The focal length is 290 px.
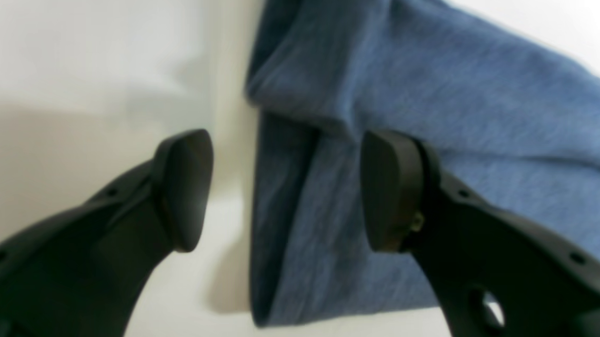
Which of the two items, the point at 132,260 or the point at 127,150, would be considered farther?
the point at 127,150

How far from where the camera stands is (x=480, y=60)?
154 millimetres

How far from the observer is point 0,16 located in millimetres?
87

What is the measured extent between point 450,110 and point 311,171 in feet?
0.258

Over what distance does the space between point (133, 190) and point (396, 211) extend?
0.236 ft

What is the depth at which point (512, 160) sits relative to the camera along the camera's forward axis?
158mm

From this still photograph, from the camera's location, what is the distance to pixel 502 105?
0.160 m

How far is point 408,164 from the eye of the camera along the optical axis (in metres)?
0.080

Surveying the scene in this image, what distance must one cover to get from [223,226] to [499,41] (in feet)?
0.570

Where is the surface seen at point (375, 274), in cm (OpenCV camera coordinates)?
(3.8, 5.3, 14.6)

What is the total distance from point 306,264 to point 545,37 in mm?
205

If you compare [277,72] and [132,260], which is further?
[277,72]

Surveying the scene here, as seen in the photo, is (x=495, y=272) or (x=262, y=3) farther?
(x=262, y=3)

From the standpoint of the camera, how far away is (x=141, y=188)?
77 mm

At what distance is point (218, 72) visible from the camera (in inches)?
4.47

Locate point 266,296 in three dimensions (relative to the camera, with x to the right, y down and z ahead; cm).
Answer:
(-1.5, 5.9, 13.1)

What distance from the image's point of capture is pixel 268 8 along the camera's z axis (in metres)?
0.118

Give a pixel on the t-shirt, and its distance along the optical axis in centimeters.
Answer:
(424, 79), 13.5 centimeters
